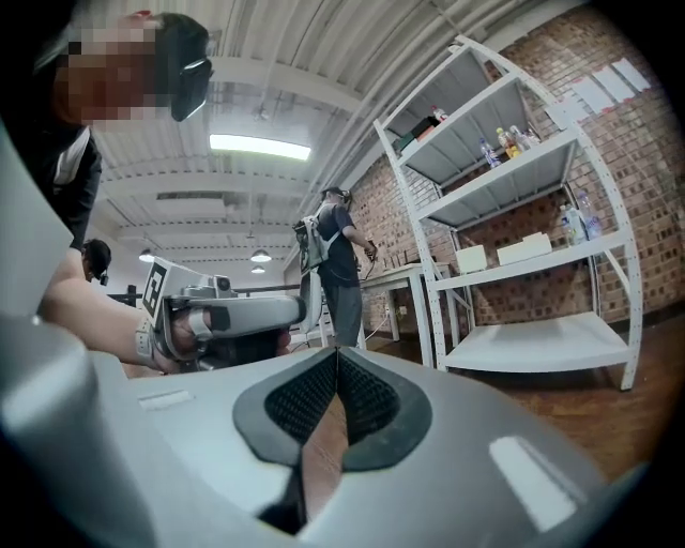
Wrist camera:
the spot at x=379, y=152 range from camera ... 1.97 m
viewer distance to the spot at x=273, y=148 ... 1.54 m
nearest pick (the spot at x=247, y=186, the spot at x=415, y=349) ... the spot at x=415, y=349
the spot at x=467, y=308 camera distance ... 1.09 m
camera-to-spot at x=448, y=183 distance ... 1.19 m
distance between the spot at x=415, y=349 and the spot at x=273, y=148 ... 2.67 m
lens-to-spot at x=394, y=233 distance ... 1.85 m
